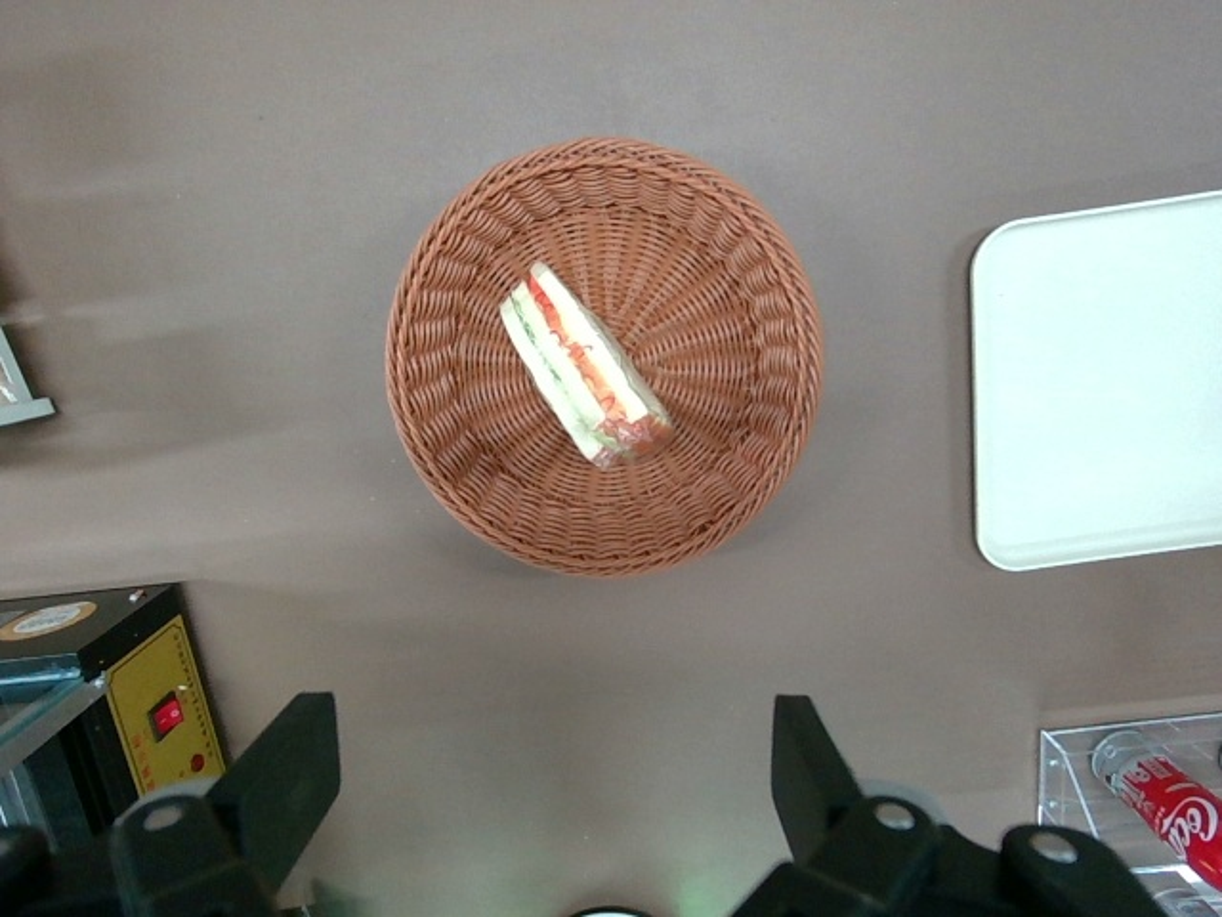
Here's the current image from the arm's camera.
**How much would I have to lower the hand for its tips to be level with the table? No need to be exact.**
41cm

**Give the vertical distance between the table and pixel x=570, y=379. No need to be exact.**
10cm

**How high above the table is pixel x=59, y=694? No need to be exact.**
14cm

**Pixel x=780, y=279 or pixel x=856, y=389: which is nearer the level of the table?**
pixel x=856, y=389

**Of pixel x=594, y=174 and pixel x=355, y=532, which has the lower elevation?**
pixel x=355, y=532

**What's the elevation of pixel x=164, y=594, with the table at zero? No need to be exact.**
2cm

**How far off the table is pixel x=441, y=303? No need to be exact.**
3cm

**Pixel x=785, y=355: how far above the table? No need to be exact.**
4cm

